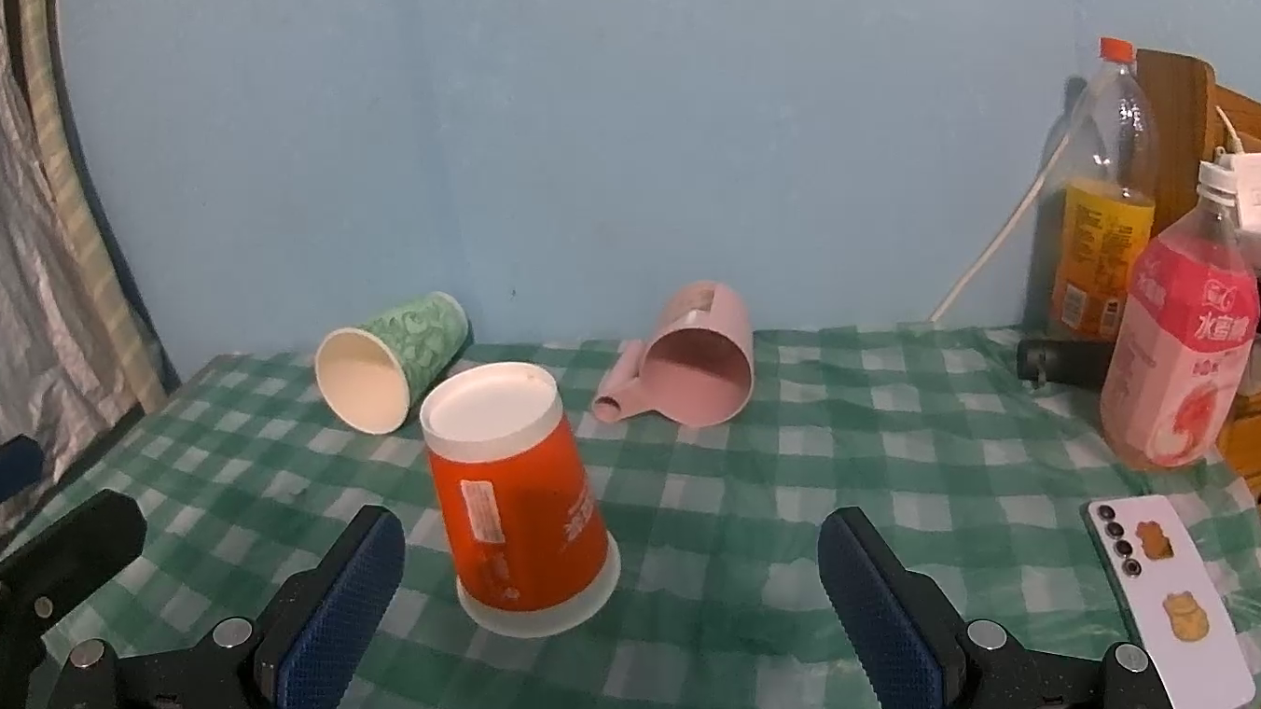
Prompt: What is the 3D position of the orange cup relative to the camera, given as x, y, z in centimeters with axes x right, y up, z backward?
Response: -3.6, -5.7, -22.4

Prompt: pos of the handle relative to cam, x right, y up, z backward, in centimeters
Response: 0.4, -1.8, -38.8

